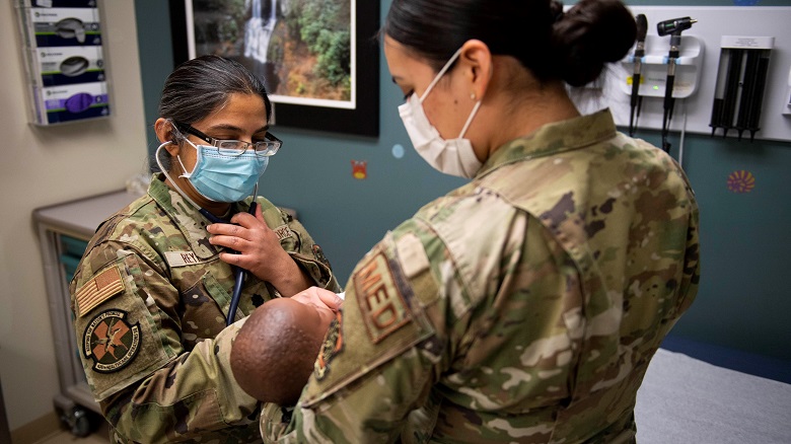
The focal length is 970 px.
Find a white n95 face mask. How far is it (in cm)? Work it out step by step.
Pixel: (432, 139)
Endpoints: (413, 93), (461, 176)
Size in pixels = √((461 − 413)² + (176 − 93)²) = 96 px
Physical size ≈ 11.6 cm
Distance = focal length × physical size ÷ size in pixels = 970 × 11.6 ÷ 96 = 117.2 cm
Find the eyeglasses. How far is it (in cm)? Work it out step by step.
Pixel: (235, 144)
Endpoints: (175, 128), (277, 150)
Size in pixels = √((277 − 175)² + (150 − 128)²) = 104 px
Physical size ≈ 16.5 cm
Distance = focal length × physical size ÷ size in pixels = 970 × 16.5 ÷ 104 = 153.9 cm
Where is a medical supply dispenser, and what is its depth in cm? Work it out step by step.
Pixel: (740, 84)
Endpoints: (726, 135), (749, 37)
Size in pixels = √((749 − 726)² + (135 − 37)²) = 101 px
Physical size ≈ 18.9 cm
Distance = focal length × physical size ÷ size in pixels = 970 × 18.9 ÷ 101 = 181.5 cm
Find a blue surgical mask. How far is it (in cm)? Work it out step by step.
Pixel: (224, 172)
Endpoints: (182, 167), (262, 173)
Size in pixels = √((262 − 182)² + (173 − 167)²) = 80 px
Physical size ≈ 12.5 cm
Distance = focal length × physical size ÷ size in pixels = 970 × 12.5 ÷ 80 = 151.6 cm
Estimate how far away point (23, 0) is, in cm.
222.4
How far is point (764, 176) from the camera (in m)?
1.845
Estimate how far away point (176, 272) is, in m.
1.449
